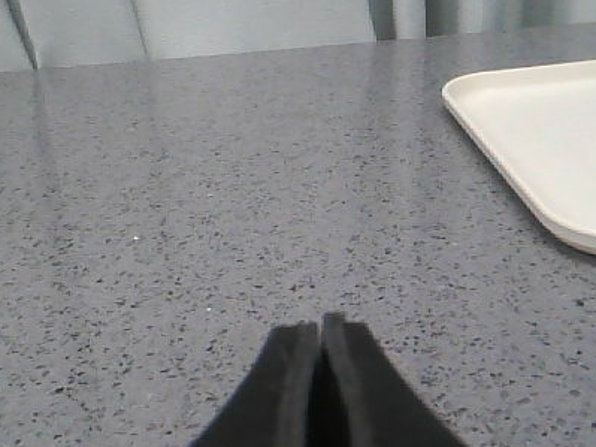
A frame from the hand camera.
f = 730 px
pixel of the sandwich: not in frame
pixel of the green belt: not in frame
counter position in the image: (x=138, y=253)
